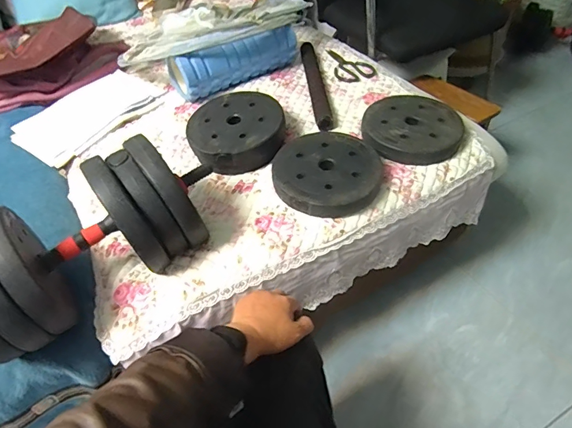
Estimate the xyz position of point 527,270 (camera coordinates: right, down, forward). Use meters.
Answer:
(0.677, 0.160, 1.134)

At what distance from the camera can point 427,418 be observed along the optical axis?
0.875 metres

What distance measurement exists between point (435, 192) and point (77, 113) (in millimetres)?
892

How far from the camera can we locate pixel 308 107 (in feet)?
3.303

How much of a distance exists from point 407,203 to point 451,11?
804mm

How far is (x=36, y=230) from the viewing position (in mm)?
802

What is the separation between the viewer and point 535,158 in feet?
4.953

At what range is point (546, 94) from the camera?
1.802m

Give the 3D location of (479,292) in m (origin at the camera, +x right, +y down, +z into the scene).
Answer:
(0.525, 0.212, 1.094)

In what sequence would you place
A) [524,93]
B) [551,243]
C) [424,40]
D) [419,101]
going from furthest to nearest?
[524,93] → [424,40] → [551,243] → [419,101]

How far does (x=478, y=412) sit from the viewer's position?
0.879m

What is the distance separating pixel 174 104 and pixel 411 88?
0.615m

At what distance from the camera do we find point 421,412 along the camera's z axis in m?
0.884

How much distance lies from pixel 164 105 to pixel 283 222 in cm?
52.2

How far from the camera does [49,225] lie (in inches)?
32.13

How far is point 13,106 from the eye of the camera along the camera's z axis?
3.597 feet

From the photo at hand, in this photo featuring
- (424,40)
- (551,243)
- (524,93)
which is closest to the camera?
(551,243)

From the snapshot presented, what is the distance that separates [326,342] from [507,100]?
4.759 feet

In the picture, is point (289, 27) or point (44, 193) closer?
point (44, 193)

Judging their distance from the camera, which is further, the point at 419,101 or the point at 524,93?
the point at 524,93

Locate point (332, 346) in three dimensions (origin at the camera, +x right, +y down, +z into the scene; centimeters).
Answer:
(11.4, 32.7, 99.0)

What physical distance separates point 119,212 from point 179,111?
1.694 ft

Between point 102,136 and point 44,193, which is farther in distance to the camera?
point 102,136
